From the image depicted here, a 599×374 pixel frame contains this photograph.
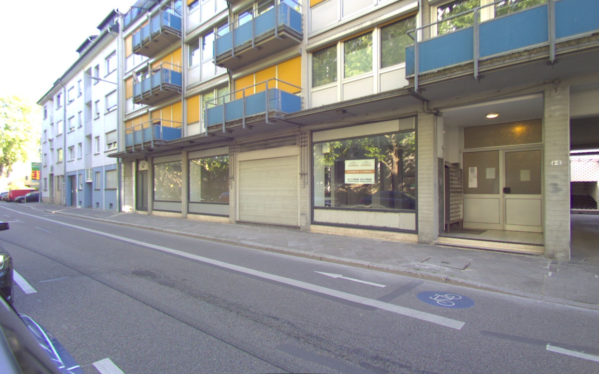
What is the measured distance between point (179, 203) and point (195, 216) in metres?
1.70

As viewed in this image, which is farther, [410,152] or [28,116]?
[28,116]

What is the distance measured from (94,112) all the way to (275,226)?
72.2ft

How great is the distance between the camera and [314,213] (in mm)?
10420

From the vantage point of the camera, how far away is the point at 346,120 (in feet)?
31.0

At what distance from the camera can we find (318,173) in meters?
10.7

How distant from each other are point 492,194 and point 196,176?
12958 millimetres

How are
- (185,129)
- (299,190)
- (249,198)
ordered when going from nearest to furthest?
(299,190) < (249,198) < (185,129)

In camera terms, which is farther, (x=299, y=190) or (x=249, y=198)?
(x=249, y=198)

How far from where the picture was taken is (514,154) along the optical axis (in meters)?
8.72

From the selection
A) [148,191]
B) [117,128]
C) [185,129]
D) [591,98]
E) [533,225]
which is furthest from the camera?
[117,128]

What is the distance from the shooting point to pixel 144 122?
1919 centimetres

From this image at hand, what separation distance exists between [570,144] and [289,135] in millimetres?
7594

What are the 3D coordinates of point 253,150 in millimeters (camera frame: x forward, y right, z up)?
(12364, -1630, 1386)

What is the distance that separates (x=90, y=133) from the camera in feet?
86.4

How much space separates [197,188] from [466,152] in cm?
1229

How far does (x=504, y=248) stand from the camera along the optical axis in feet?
23.0

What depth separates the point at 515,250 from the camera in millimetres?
6856

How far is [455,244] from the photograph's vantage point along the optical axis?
766 centimetres

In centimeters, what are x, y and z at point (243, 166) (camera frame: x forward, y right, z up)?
(1289, -213, 78)

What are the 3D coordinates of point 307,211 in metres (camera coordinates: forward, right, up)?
(10.43, 0.41, -0.82)

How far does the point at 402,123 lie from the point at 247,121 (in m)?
4.97

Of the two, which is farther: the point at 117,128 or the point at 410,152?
the point at 117,128
